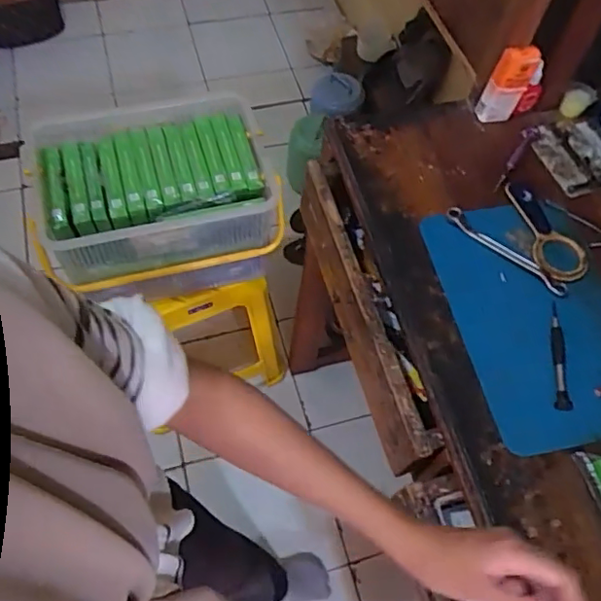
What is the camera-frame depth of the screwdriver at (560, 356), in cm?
62.0
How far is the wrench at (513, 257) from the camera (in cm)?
67.9
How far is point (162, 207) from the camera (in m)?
0.868
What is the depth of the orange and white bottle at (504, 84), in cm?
75.3
